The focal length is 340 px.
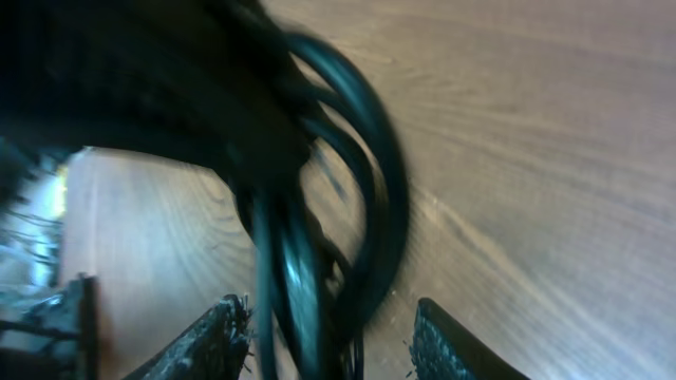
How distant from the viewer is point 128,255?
0.450 meters

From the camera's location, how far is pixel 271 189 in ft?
0.270

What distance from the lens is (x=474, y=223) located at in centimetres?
27.7

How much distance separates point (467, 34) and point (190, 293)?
0.441m

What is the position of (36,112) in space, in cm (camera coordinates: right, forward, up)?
(-5.6, 6.3, 1.4)

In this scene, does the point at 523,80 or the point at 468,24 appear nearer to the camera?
the point at 523,80

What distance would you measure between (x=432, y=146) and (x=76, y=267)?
51.5cm

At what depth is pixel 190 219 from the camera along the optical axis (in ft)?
1.437

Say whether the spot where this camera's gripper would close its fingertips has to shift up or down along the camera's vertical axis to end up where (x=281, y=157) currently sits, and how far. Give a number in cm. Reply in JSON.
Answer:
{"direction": "up", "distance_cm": 4.1}

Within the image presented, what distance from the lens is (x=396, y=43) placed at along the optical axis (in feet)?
1.545

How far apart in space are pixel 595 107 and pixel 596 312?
178 millimetres

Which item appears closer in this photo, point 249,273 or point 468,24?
point 249,273

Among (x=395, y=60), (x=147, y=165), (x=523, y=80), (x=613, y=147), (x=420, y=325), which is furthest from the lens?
(x=147, y=165)

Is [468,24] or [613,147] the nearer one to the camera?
[613,147]

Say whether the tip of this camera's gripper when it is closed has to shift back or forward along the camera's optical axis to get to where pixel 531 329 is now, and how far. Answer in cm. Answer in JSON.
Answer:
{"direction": "forward", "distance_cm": 12.5}

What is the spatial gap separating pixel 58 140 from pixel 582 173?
314 millimetres

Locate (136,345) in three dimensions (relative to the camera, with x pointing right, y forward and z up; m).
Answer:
(-0.208, 0.355, -0.165)

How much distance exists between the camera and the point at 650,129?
0.261 metres

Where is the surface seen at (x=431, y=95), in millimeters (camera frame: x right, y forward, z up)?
(107, 383, 104)

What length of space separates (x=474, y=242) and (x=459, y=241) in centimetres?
1.1

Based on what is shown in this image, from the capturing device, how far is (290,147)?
72 mm

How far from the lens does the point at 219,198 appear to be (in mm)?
437

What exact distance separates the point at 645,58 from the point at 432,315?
1.178ft

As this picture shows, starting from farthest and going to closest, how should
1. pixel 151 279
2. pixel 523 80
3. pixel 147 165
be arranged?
pixel 147 165
pixel 151 279
pixel 523 80

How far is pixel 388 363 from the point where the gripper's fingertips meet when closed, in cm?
17.9

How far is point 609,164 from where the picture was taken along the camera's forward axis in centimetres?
25.8

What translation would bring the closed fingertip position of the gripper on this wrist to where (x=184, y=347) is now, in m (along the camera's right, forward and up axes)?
(-0.028, -0.030, 0.005)
